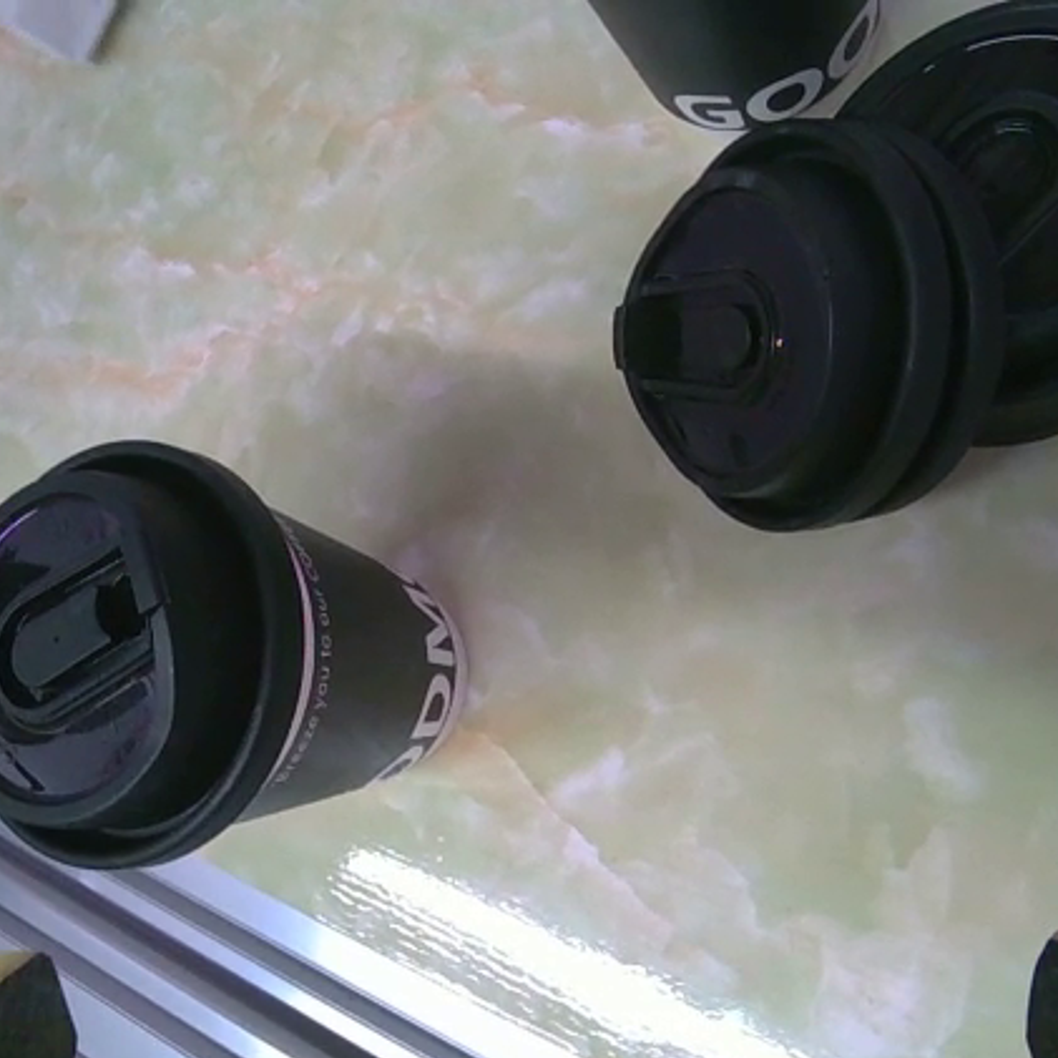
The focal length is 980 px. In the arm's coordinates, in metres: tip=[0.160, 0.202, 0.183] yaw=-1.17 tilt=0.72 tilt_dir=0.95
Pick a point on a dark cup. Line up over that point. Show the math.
Dark cup: at (737, 46)
Spot straight below the gripper: (826, 842)
Offset right in the image ≈ 0.002 m
Offset up in the image ≈ 0.185 m
Image right, in the arm's axes = (cos(yaw), sin(yaw)) = (cos(-1.17), sin(-1.17)) = (0.390, -0.921)
Image up, in the arm's axes = (-sin(yaw), cos(yaw)) = (0.921, 0.390)
Move = offset right × image right + offset up × image up = 0.002 × (0.390, -0.921) + 0.185 × (0.921, 0.390) = (0.171, 0.070) m
New position = tip + move = (0.160, 0.202) + (0.171, 0.070) = (0.331, 0.272) m
Distance to move = √(0.171² + 0.070²) = 0.185 m
Lined up to begin with (within 0.02 m)? 0.185 ≥ 0.02, so no
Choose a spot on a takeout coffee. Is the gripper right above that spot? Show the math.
Takeout coffee: at (184, 659)
Spot straight below the gripper: (826, 842)
Offset right in the image ≈ -0.090 m
Offset up in the image ≈ 0.041 m
Image right, in the arm's axes = (cos(yaw), sin(yaw)) = (cos(-1.17), sin(-1.17)) = (0.390, -0.921)
Image up, in the arm's axes = (-sin(yaw), cos(yaw)) = (0.921, 0.390)
Move = offset right × image right + offset up × image up = -0.090 × (0.390, -0.921) + 0.041 × (0.921, 0.390) = (0.003, 0.099) m
New position = tip + move = (0.160, 0.202) + (0.003, 0.099) = (0.163, 0.301) m
Distance to move = √(0.003² + 0.099²) = 0.099 m
Lined up (within 0.02 m)? 0.099 ≥ 0.02, so no
